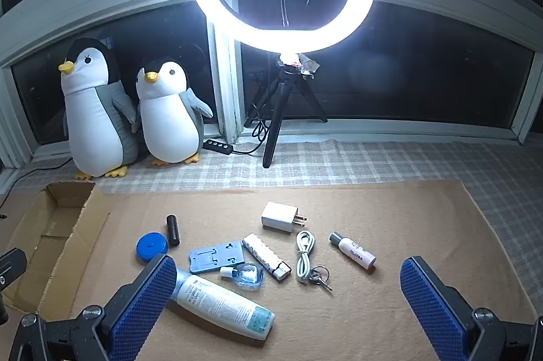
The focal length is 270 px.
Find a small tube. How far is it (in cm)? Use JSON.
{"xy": [354, 250], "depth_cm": 34.1}
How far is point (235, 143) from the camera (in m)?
0.57
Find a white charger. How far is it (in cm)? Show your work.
Pixel: (277, 215)
Edge pixels: (262, 212), (304, 222)
Apparent span = sqrt((304 - 262)**2 + (222 - 212)**2) = 43 px
Physical span ~ 6.7 cm
Depth = focal length * physical span / apparent span = 270 * 6.7 / 43 = 42.1 cm
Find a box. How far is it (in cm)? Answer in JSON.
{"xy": [65, 225], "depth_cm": 36.4}
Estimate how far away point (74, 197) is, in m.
0.39
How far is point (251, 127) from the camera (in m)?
0.59
